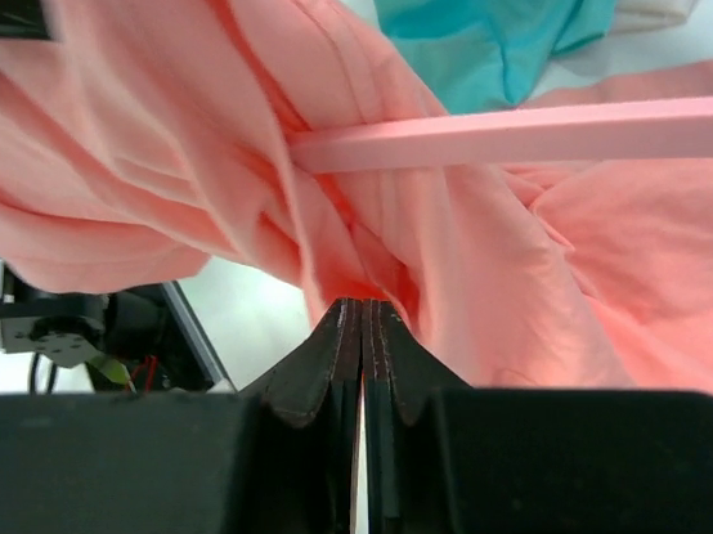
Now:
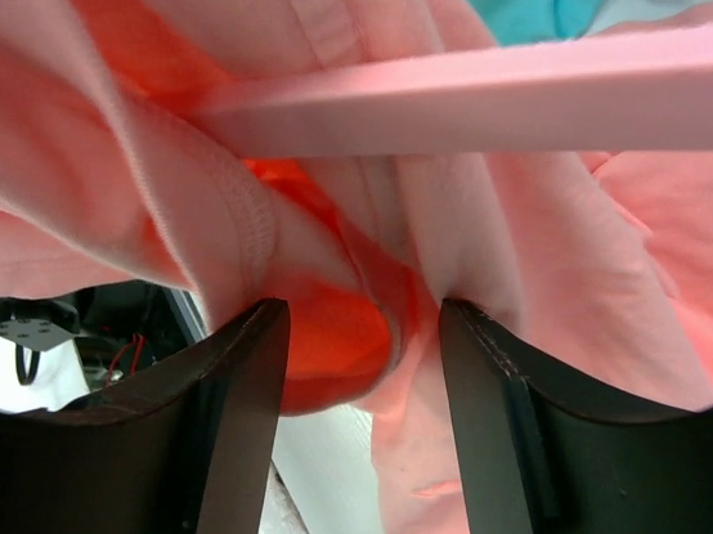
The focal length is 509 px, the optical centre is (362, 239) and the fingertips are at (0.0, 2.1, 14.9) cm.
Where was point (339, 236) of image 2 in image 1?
[353, 237]
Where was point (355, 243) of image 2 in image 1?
[364, 242]
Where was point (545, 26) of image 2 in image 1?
[496, 91]
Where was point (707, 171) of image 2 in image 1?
[613, 198]
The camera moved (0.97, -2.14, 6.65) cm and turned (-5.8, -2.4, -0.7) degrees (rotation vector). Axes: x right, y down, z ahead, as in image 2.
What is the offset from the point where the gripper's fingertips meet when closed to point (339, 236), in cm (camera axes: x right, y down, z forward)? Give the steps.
In image 1: (353, 237)
Lens distortion: small
With the camera's turn undone = (353, 237) rotated by (5.8, 2.4, 0.7) degrees = (375, 185)
Disparity in y = 185 - 236 = -51 px
Pixels from centre = 185 - 239 = -54 px
Depth = (focal length × move down - pixels from centre × move ahead) / disparity = (509 × (-2.14) - (-54) × 6.65) / (-51) = (-1089.26 - (-359.1)) / (-51) = -730.16 / (-51) = 14.3 cm
Right of the camera = (x - centre x) × depth / focal length = (339 - 362) × 14.3 / 509 = -0.6 cm
Down from the camera = (y - centre y) × depth / focal length = (236 - 239) × 14.3 / 509 = -0.1 cm
From the fingertips = (right, down, depth) - fingertips = (-0.6, -0.1, 14.3) - (0.0, 2.1, 14.9) = (-0.6, -2.2, -0.6) cm
Between the fingers? no
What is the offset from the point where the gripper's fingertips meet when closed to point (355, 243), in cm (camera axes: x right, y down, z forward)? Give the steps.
In image 1: (364, 242)
Lens distortion: small
With the camera's turn undone = (364, 242) rotated by (5.8, 2.4, 0.7) degrees = (386, 190)
Disparity in y = 190 - 243 = -53 px
Pixels from centre = 190 - 239 = -49 px
Depth = (focal length × move down - pixels from centre × move ahead) / disparity = (509 × (-2.14) - (-49) × 6.65) / (-53) = (-1089.26 - (-325.85)) / (-53) = -763.41 / (-53) = 14.4 cm
Right of the camera = (x - centre x) × depth / focal length = (355 - 362) × 14.4 / 509 = -0.2 cm
Down from the camera = (y - centre y) × depth / focal length = (243 - 239) × 14.4 / 509 = 0.1 cm
From the fingertips = (right, down, depth) - fingertips = (-0.2, 0.1, 14.4) - (0.0, 2.1, 14.9) = (-0.2, -2.0, -0.5) cm
Between the fingers? maybe
